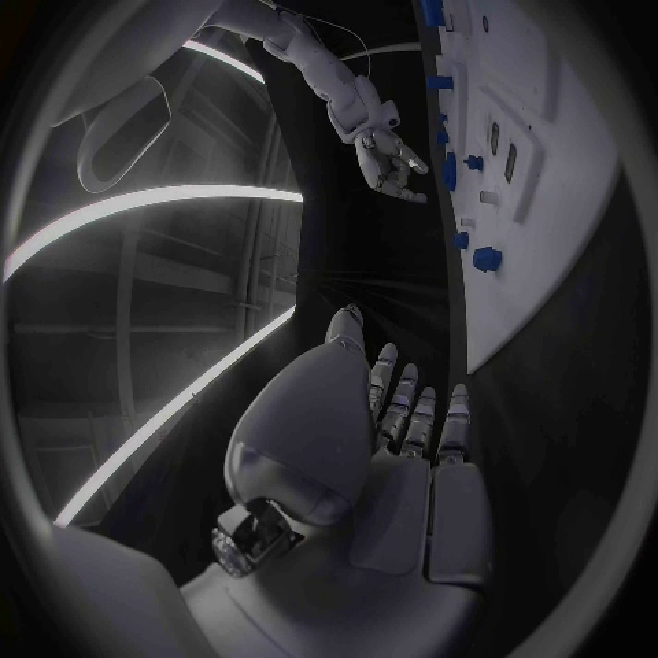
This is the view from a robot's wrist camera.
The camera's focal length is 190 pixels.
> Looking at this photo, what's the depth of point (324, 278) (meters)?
1.439 meters.
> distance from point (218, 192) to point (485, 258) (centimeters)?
191.5 centimeters.
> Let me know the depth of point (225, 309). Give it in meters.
2.234 meters.
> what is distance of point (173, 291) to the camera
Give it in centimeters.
158.8 centimeters.
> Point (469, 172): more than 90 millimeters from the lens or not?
Yes.
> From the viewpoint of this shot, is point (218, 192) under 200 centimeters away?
Yes.
